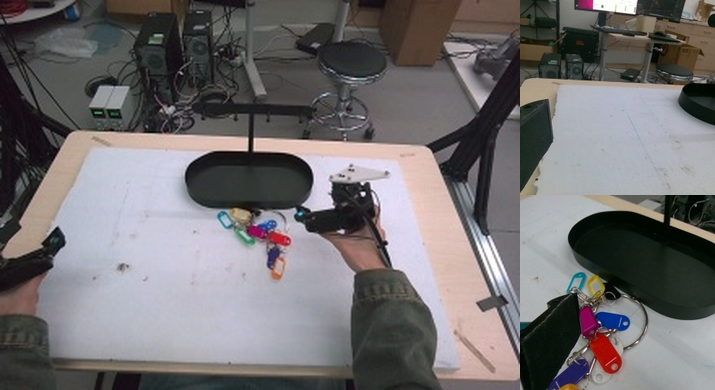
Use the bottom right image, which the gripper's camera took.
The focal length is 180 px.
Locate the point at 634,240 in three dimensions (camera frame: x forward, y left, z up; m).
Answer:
(0.346, -0.033, 0.101)

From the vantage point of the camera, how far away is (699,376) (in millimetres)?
181

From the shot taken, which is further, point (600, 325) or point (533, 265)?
point (533, 265)

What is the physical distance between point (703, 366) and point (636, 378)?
0.252 ft

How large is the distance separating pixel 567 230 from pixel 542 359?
0.370 meters

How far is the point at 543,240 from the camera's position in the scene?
377 mm

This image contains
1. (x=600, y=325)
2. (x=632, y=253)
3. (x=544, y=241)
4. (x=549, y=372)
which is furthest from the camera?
(x=544, y=241)

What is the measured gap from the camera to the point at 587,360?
0.209m

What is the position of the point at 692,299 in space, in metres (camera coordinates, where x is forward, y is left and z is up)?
(0.243, -0.109, -0.010)

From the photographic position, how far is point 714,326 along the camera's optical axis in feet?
0.702

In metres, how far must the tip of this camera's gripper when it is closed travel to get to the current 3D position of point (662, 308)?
0.120

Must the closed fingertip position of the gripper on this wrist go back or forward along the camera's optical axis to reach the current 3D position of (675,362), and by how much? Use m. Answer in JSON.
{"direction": "forward", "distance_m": 0.084}

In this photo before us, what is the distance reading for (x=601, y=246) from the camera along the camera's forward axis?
343 millimetres

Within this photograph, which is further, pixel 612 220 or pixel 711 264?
pixel 612 220

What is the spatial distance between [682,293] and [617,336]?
0.113 meters

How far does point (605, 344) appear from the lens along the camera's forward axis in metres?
0.201

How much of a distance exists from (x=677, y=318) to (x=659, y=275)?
0.082 meters

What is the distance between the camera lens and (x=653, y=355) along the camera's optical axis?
7.98 inches

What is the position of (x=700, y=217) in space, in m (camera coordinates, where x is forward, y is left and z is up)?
(1.513, -0.759, 0.691)

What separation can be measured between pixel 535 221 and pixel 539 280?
0.201 m

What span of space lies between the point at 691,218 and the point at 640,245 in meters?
1.491

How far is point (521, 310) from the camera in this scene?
26.8 cm

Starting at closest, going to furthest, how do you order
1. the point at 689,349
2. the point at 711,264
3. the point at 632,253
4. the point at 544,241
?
1. the point at 689,349
2. the point at 711,264
3. the point at 632,253
4. the point at 544,241

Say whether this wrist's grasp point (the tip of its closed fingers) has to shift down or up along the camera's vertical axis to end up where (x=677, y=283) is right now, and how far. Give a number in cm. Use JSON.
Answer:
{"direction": "up", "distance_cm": 2.1}

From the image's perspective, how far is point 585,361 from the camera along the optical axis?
0.203 m

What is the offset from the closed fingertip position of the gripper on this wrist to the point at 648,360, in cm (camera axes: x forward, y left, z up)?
(9.0, -1.0, -7.2)

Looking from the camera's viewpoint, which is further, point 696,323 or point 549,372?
point 696,323
